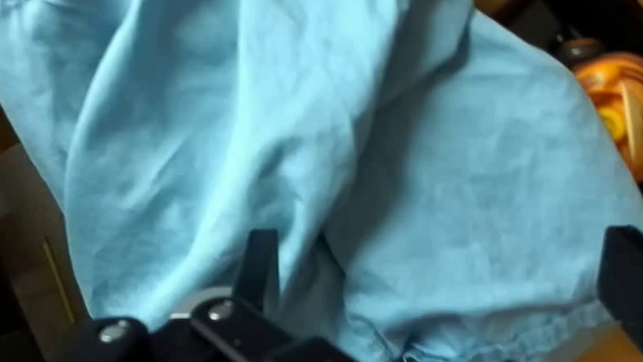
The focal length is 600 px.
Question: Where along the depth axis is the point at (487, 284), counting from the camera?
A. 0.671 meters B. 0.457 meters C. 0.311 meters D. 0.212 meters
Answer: C

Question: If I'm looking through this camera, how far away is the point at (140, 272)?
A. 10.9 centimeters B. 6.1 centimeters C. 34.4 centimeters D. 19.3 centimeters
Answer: C

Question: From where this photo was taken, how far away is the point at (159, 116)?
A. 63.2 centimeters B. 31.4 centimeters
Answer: B

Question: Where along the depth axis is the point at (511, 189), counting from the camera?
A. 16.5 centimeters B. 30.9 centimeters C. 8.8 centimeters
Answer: B

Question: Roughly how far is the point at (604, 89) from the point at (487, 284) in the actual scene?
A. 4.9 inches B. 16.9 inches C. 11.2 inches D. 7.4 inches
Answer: A

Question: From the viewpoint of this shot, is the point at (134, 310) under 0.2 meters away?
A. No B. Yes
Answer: A

